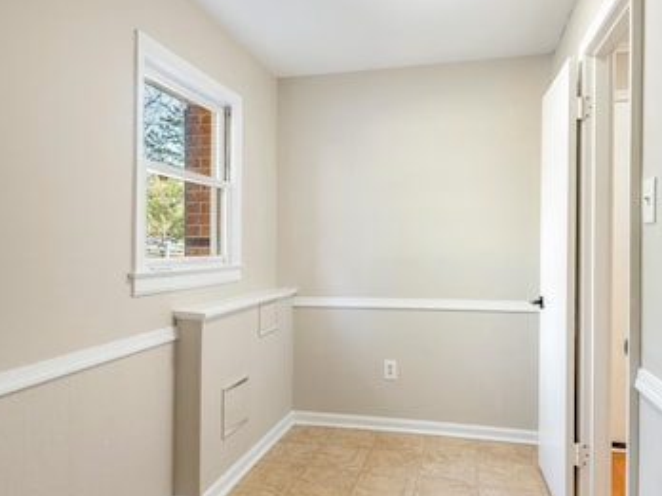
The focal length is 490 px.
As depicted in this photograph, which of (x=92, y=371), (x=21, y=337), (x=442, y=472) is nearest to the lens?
(x=21, y=337)

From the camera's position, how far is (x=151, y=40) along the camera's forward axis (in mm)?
2094

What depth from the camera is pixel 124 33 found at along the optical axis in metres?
1.94

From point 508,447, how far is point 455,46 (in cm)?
250

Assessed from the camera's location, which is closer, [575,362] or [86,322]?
[86,322]

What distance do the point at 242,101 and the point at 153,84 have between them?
729mm

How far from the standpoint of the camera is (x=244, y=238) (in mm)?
3059

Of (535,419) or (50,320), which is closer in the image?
(50,320)

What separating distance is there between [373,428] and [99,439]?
196cm

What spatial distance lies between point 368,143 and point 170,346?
6.13ft

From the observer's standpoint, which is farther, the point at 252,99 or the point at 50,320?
the point at 252,99

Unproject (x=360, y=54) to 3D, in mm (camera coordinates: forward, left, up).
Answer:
(3042, -193, 1247)

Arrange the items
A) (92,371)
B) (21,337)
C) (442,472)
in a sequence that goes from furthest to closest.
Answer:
(442,472), (92,371), (21,337)

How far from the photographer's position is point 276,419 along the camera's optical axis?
3.28 m

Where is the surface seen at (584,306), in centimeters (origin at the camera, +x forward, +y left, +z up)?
(217, -113, -25)

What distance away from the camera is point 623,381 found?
9.87 feet

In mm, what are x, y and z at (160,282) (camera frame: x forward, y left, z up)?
(2214, 754, -143)

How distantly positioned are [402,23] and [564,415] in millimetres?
2133

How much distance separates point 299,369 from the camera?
3533 mm

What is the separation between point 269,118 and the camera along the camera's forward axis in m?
3.38

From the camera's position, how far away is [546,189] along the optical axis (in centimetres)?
261

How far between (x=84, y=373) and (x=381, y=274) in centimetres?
201

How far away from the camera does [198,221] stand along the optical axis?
2.78 metres
